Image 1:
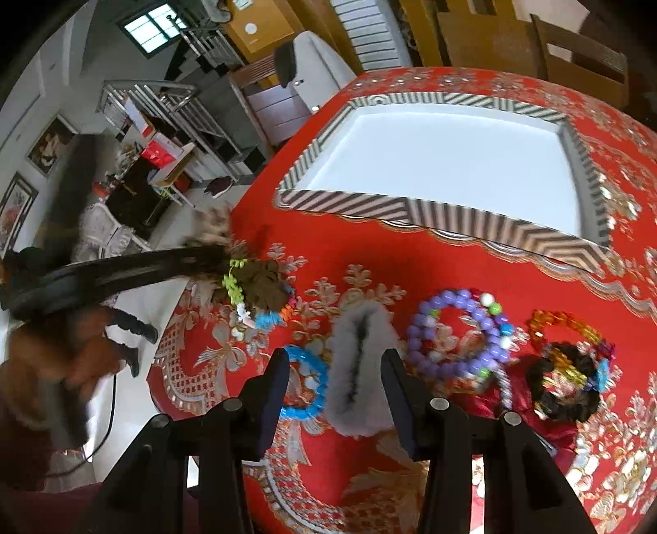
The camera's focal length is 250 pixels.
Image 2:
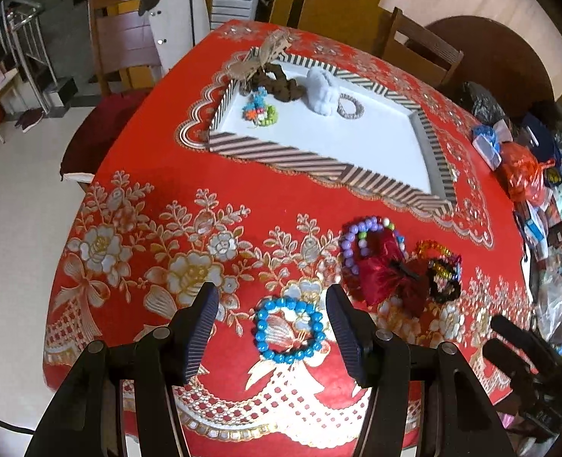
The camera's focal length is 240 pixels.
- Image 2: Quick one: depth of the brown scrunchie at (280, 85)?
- 28.5 cm
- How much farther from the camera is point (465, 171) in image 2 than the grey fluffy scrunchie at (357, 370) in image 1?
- 24.1 cm
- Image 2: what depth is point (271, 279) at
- 20.6 cm
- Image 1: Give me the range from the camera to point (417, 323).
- 16.7 cm
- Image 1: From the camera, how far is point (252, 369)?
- 21.8 cm
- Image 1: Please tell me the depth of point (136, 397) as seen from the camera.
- 145.6 cm
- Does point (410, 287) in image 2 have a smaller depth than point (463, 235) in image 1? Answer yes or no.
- No
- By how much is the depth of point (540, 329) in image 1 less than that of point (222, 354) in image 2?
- 3.8 cm
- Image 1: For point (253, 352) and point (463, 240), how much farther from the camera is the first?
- 3.5 cm
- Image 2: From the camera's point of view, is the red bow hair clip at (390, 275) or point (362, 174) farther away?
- Point (362, 174)
